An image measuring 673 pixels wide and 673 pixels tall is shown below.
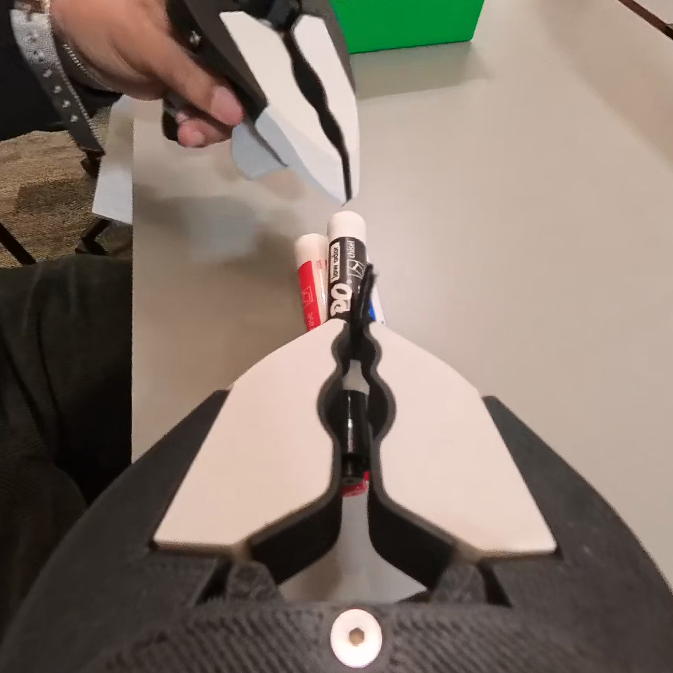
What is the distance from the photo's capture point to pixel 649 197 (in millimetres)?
318

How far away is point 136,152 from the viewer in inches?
13.72

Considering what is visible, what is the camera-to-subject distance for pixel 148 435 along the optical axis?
217mm

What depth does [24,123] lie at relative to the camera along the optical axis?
0.28 metres

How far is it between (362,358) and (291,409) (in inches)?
1.54

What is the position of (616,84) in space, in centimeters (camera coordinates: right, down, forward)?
(28.2, -25.1, 41.2)

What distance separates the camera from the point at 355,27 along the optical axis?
1.364ft

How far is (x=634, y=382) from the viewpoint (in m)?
0.23

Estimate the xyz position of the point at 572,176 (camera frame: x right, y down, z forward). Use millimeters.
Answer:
(192, -128, 332)

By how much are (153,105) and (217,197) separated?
14.2 cm

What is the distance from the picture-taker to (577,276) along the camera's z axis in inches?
10.77

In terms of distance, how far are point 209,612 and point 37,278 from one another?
40.1 cm

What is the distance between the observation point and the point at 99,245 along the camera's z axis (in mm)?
1216

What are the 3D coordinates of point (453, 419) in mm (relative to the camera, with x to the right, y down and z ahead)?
(26, 18, 88)

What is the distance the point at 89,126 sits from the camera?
10.94 inches
